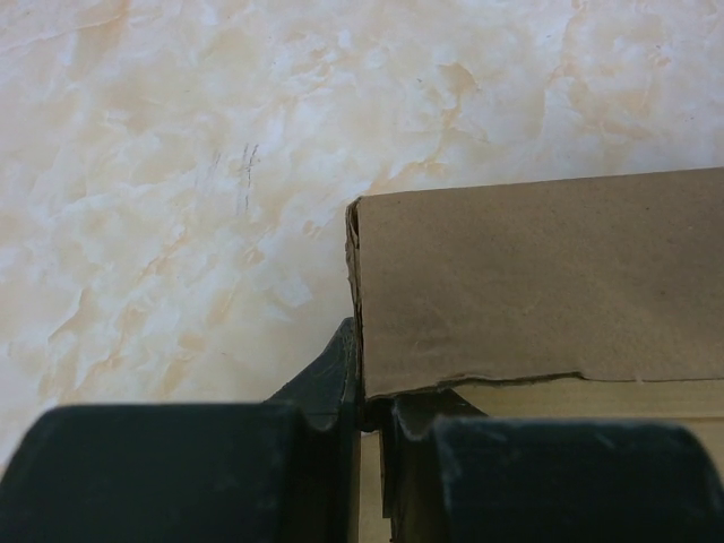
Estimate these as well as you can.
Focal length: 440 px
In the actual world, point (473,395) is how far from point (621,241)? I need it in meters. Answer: 0.085 m
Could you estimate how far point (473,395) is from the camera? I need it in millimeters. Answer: 164 mm
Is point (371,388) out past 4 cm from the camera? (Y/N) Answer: Y
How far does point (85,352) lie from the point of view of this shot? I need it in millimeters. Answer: 196 mm
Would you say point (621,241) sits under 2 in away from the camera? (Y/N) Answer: N
